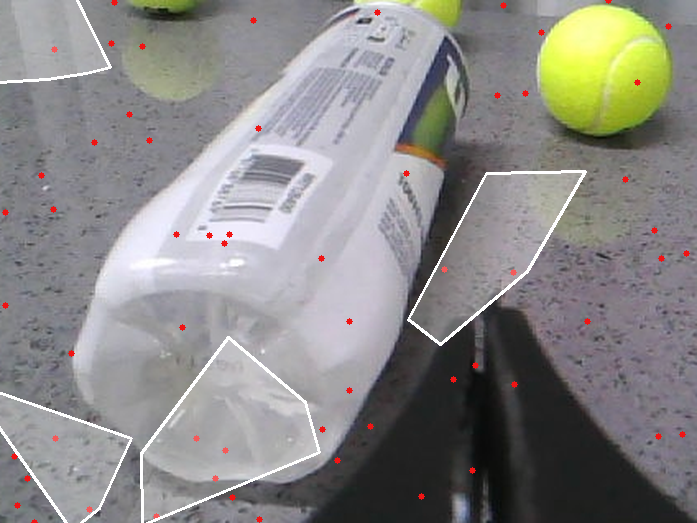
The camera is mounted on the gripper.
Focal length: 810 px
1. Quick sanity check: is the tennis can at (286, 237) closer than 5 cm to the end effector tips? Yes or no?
no
